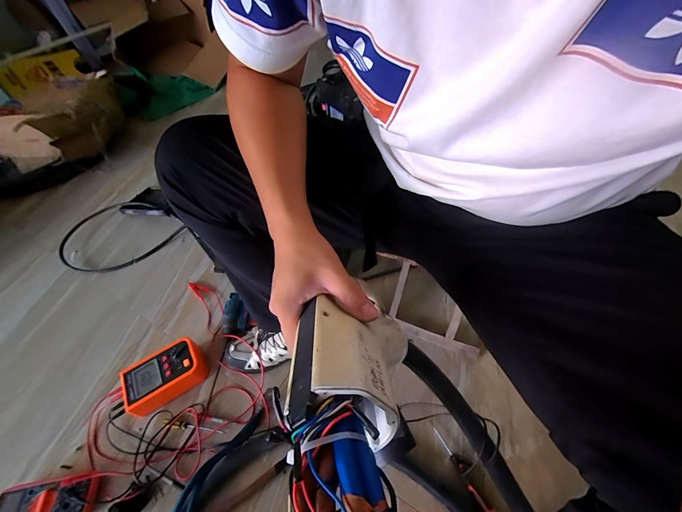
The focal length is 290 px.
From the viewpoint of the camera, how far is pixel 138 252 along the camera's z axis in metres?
0.99

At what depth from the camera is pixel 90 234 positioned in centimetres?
106.1

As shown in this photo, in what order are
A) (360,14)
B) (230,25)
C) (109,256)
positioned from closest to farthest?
(360,14)
(230,25)
(109,256)

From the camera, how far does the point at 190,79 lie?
1.90 meters

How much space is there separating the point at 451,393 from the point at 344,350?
12.59 inches

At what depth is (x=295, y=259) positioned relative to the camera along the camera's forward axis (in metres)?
0.28

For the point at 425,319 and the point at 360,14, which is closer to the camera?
the point at 360,14

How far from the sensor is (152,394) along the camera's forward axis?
631mm

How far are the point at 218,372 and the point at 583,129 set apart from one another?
761mm

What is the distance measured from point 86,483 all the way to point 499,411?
2.724 feet

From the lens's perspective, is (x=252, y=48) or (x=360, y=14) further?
(x=252, y=48)

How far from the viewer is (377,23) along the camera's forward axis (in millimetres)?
224

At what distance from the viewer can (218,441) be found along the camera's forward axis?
2.011 ft

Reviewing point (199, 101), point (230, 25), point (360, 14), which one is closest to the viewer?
point (360, 14)

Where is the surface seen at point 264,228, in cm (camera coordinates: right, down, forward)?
(-11.4, -4.1, 43.8)

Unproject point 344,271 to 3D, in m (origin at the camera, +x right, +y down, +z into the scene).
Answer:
(0.003, 0.015, 0.276)

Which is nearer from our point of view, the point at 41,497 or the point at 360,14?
the point at 360,14

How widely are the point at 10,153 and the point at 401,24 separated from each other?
2049 mm

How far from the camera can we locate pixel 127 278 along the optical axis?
3.099 feet

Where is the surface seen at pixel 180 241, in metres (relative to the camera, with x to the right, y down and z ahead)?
(-0.564, -0.049, 1.027)

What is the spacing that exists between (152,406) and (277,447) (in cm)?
29.8

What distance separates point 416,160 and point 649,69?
18.8cm

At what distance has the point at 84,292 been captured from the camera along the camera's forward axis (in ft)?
3.03
